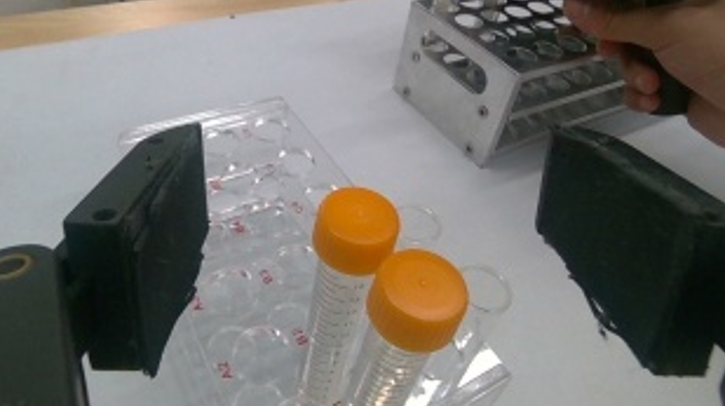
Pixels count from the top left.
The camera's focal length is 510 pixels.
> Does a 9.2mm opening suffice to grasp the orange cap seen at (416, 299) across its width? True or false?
False.
